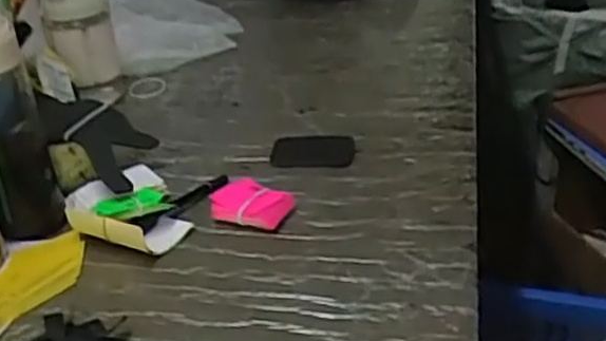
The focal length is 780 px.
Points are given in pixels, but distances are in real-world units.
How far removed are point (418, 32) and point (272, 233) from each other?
54.2 centimetres

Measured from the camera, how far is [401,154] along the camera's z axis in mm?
823

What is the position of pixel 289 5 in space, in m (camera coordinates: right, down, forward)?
(-0.022, -0.265, 1.265)

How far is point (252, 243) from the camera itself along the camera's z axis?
69.3 cm

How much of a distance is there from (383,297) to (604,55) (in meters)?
1.05

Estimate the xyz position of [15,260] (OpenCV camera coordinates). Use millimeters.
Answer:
(-258, 80, 679)

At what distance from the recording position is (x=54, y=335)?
0.56 meters

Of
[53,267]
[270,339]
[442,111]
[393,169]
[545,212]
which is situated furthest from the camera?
[545,212]

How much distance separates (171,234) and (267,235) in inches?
3.46

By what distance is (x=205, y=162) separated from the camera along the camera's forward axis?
0.84m

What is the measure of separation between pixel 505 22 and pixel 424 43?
0.44 metres

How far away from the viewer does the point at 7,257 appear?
27.17 inches

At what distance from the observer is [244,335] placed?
590 millimetres

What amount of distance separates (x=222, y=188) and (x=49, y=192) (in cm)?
17.1

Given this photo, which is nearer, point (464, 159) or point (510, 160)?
point (464, 159)

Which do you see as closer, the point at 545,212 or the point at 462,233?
the point at 462,233

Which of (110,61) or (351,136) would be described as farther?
(110,61)

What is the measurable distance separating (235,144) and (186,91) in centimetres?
17.8

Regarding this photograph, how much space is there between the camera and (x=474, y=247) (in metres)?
0.66

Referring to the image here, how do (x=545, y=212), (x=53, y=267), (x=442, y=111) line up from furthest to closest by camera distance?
(x=545, y=212), (x=442, y=111), (x=53, y=267)

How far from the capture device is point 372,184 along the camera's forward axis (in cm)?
77.6

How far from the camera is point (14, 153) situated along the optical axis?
730 mm

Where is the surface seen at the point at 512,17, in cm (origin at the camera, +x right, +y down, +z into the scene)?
(39.2, -28.6, 149.8)
